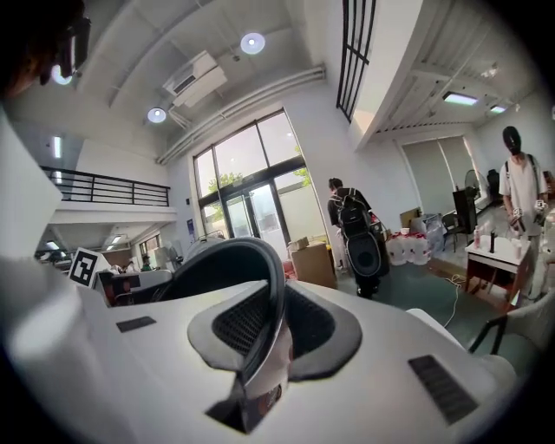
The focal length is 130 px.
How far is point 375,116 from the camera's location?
4.606ft

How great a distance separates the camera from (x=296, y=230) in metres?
3.243

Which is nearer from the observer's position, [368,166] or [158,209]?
[368,166]

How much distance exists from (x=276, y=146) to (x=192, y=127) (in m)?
3.052

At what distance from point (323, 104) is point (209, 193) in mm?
4285

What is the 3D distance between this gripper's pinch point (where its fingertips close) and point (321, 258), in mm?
1894

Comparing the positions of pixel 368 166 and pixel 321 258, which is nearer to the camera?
pixel 321 258

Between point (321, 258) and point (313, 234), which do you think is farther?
point (313, 234)

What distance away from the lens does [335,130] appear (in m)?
2.740

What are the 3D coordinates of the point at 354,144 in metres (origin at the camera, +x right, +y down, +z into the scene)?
(1.697, -1.636, 2.436)

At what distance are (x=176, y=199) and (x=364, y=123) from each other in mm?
5846

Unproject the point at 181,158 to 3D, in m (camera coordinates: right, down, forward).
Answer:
(-3.626, -2.274, 4.065)

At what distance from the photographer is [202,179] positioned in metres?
4.121

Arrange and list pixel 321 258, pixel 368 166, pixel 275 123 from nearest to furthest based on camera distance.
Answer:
pixel 321 258
pixel 368 166
pixel 275 123

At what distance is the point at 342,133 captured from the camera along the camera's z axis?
8.808ft

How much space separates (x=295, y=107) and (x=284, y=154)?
1.482m

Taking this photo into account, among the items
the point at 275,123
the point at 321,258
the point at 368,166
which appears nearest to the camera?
the point at 321,258

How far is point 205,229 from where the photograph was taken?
3.976m

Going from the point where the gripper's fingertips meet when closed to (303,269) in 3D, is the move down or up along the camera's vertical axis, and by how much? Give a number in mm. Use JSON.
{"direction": "down", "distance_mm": 679}

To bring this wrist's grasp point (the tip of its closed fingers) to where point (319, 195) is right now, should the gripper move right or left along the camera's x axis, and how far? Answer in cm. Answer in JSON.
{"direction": "right", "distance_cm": 96.7}

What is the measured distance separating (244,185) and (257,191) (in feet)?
1.398

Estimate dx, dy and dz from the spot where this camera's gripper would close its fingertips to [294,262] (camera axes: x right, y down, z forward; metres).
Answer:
(0.248, 0.575, 1.698)

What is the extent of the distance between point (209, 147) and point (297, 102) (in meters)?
3.204

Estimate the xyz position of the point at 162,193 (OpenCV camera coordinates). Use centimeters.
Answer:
(-424.0, -90.3, 389.1)

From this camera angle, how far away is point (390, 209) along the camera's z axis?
2369 millimetres

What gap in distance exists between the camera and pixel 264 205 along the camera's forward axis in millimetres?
3459

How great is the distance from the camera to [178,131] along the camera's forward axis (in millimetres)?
3673
